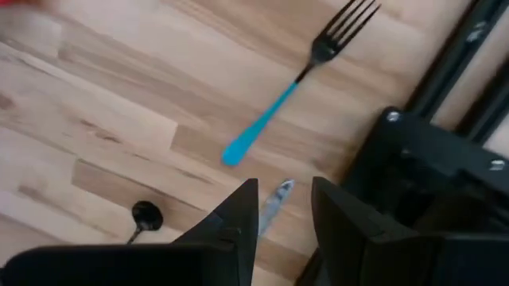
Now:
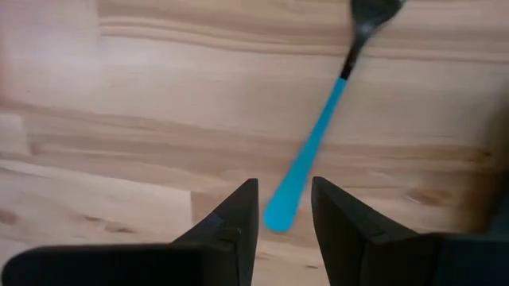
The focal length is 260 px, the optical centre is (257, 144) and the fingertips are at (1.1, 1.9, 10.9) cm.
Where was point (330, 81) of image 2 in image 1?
[287, 82]
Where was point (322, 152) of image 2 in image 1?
[272, 121]
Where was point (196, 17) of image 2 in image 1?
[224, 15]
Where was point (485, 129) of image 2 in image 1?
[356, 135]
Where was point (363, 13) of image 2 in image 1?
[316, 52]
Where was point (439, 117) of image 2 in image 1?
[337, 121]
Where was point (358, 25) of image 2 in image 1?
[312, 57]
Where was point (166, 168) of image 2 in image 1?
[167, 102]
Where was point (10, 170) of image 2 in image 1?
[30, 65]
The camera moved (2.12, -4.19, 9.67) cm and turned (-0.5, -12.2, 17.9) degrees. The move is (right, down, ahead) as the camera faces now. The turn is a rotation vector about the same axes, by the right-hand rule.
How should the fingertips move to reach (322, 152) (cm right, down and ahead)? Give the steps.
Match in image 1: (272, 121)
Lens distortion: small
Without the rotation = (272, 121) rotated by (0.5, 12.2, -17.9) degrees = (320, 106)
Shift in y = 106 - 152 = -46 px
Pixels from centre = 106 - 144 = -38 px
Depth = (focal length · move down - pixels from centre · move ahead) / shift = (260 · (-4.19) - (-38) · 9.67) / (-46) = (-1089.4 - (-367.46)) / (-46) = -721.94 / (-46) = 15.7 cm
Right of the camera = (x - centre x) · depth / focal length = (322 - 257) · 15.7 / 260 = 3.9 cm
Down from the camera = (y - centre y) · depth / focal length = (152 - 144) · 15.7 / 260 = 0.5 cm
From the fingertips = (right, down, depth) - fingertips = (3.9, 0.5, 15.7) - (1.1, 1.9, 10.9) = (2.8, -1.4, 4.8) cm
Between the fingers? no
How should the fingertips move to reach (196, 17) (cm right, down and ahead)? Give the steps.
Match in image 1: (224, 15)
Lens distortion: small
Without the rotation = (224, 15) rotated by (0.5, 12.2, -17.9) degrees = (241, 22)
Shift in x = 241 - 196 = 45 px
Pixels from centre = 241 - 257 = -16 px
Depth = (focal length · move right - pixels from centre · move ahead) / shift = (260 · 2.12 - (-16) · 9.67) / 45 = (551.2 - (-154.72)) / 45 = 705.92 / 45 = 15.7 cm
Right of the camera = (x - centre x) · depth / focal length = (196 - 257) · 15.7 / 260 = -3.7 cm
Down from the camera = (y - centre y) · depth / focal length = (17 - 144) · 15.7 / 260 = -7.7 cm
From the fingertips = (right, down, depth) - fingertips = (-3.7, -7.7, 15.7) - (1.1, 1.9, 10.9) = (-4.8, -9.6, 4.8) cm
Between the fingers? no
